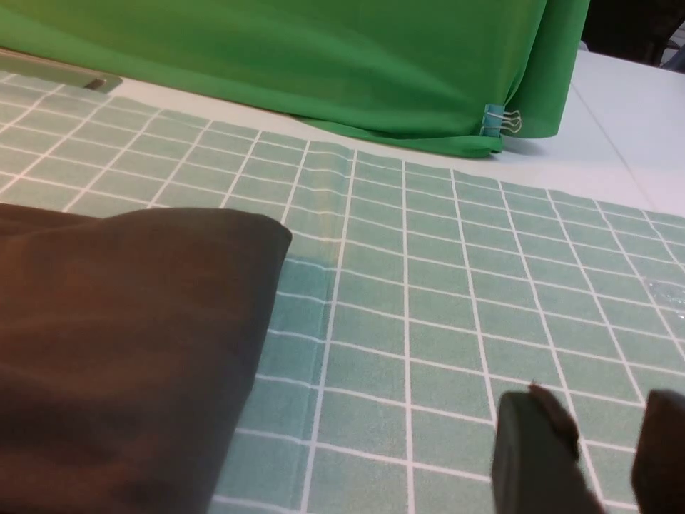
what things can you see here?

a dark piece of fabric, a green gridded mat, a green cloth, a clip, a white surface and dark gripper fingers.

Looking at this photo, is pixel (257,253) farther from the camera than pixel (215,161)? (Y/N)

N.

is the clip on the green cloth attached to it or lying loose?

attached to the cloth

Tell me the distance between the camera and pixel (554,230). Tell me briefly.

564 millimetres from the camera.

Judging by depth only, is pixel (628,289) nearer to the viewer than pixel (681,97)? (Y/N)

Y.

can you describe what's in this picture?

a dark brown or black piece of fabric lies on a green mat with a white grid, with a green cloth hanging behind it and dark gripper fingers at the lower right.

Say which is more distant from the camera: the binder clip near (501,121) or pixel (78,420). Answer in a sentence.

The binder clip near (501,121) is further.

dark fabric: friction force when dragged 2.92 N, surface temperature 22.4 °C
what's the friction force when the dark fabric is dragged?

2.92 N

